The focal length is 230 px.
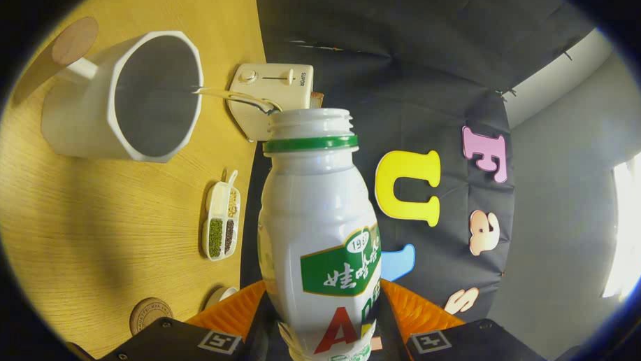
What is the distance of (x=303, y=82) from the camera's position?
473 millimetres

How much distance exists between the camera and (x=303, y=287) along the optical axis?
8.3 cm

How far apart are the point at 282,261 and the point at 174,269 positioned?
0.332m

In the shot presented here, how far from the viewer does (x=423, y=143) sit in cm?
97.7

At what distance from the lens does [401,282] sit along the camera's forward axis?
803mm

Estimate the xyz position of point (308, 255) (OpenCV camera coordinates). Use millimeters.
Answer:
(-5, 32, 81)

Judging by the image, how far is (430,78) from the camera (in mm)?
1024

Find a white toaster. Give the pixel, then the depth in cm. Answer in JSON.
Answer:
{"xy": [270, 94], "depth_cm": 45.6}

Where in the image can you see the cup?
(124, 98)

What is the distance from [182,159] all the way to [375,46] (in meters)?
1.037

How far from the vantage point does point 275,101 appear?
457 mm

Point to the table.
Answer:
(106, 238)

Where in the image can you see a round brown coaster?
[151,315]

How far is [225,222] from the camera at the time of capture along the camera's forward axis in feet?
1.588

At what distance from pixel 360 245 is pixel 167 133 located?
0.160 metres

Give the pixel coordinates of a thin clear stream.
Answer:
[232,96]

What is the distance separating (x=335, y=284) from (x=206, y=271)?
45.9cm

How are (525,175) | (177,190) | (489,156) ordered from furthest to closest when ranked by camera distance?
(525,175) → (489,156) → (177,190)

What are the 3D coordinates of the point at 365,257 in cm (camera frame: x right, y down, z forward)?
(1.8, 3.6, 8.7)

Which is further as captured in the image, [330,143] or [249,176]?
[249,176]

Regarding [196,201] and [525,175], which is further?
[525,175]

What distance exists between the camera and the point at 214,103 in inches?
16.73

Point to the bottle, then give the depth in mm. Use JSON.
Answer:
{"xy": [317, 238], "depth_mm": 81}
